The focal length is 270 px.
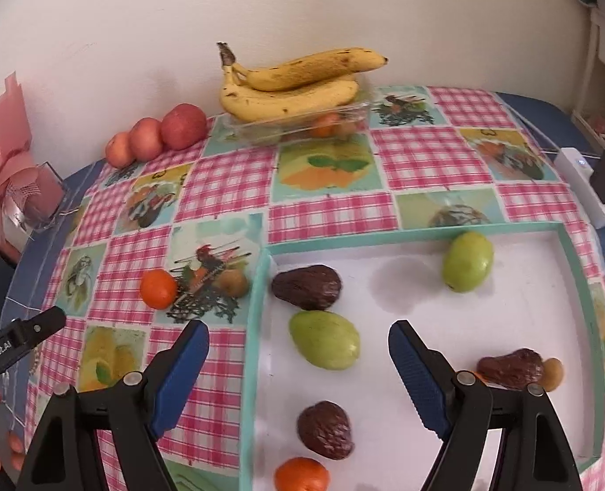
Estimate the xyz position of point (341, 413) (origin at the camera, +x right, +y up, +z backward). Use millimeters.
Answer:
(25, -106, -147)

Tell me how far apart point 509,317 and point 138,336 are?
0.35m

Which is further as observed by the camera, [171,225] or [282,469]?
[171,225]

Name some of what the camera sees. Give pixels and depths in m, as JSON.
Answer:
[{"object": "round orange tangerine", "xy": [158, 288], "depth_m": 0.228}, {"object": "green pear-shaped fruit", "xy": [325, 339], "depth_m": 0.166}, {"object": "teal-rimmed tray", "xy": [254, 346], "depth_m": 0.187}]

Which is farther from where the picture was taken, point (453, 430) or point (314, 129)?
point (314, 129)

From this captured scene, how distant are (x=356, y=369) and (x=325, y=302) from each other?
0.06 metres

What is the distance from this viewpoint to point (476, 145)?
10.91 inches

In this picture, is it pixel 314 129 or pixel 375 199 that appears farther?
pixel 314 129

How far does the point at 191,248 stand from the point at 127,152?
0.30m

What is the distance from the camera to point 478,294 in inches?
7.42

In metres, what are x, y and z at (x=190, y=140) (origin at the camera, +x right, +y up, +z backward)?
(-0.180, 0.171, -0.388)

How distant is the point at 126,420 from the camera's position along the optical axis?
0.160 ft

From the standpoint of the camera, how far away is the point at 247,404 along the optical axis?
6.34 inches

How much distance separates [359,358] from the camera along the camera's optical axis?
0.608 ft

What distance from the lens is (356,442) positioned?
151 mm

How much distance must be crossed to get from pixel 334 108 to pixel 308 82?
6.4cm

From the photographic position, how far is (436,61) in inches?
13.14

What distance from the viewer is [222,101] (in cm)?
28.9
